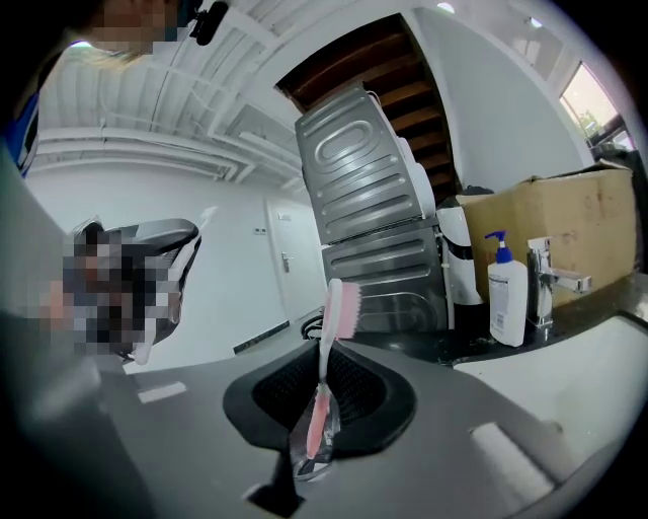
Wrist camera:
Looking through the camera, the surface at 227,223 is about 69.7 in away.
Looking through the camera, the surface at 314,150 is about 27.9 in away.
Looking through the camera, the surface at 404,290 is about 21.8 in away.
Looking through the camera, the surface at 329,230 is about 28.3 in away.
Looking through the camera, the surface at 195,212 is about 57.1 in away.
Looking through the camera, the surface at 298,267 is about 104.7 in away.
